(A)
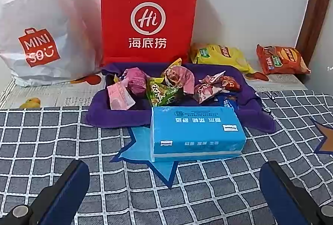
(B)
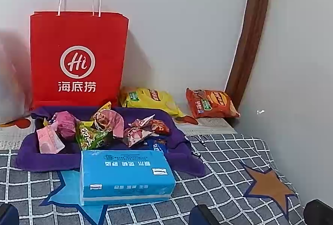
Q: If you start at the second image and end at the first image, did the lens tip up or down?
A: Down.
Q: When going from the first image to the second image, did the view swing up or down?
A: Up.
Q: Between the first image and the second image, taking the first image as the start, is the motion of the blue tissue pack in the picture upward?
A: No.
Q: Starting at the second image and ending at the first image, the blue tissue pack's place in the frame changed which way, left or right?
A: Right.
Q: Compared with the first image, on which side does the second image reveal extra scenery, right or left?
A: Right.
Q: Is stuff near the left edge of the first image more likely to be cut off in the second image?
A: Yes.
